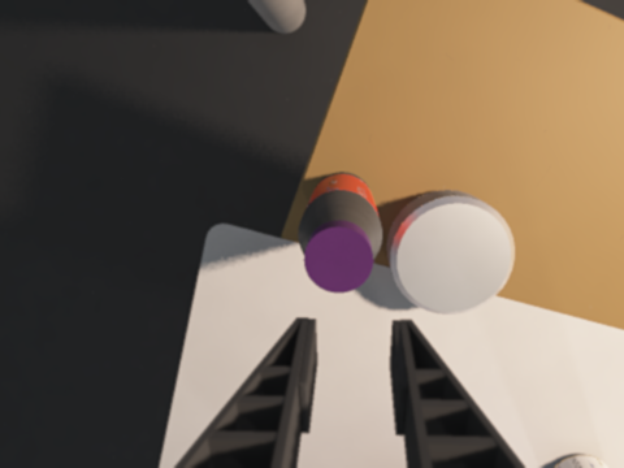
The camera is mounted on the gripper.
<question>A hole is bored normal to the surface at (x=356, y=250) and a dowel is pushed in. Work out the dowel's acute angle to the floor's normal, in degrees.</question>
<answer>0</answer>
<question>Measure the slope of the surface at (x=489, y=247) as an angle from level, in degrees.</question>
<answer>0</answer>
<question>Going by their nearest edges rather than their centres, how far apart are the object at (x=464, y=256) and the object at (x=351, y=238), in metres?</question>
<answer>0.018</answer>
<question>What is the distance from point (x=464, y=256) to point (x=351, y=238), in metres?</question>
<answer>0.133</answer>
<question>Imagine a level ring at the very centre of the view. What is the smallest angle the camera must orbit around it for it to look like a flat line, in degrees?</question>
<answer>74</answer>
